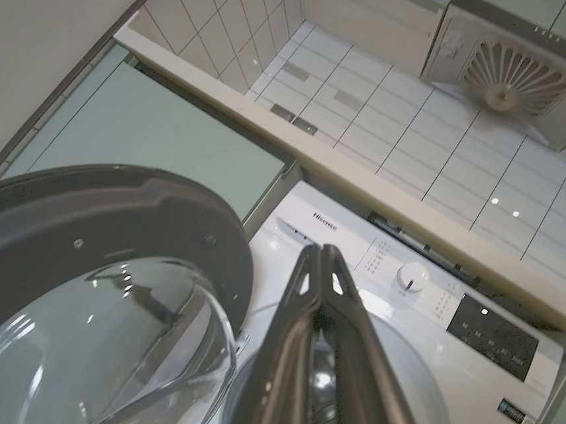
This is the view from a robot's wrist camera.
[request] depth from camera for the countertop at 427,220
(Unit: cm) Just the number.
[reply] 53.3
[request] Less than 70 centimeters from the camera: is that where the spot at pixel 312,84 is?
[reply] no
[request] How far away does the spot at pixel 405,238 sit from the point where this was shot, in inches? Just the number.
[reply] 22.9
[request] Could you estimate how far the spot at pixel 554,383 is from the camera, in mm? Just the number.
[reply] 470
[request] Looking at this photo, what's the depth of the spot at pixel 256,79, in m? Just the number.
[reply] 1.185
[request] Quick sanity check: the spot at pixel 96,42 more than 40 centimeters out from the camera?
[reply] yes
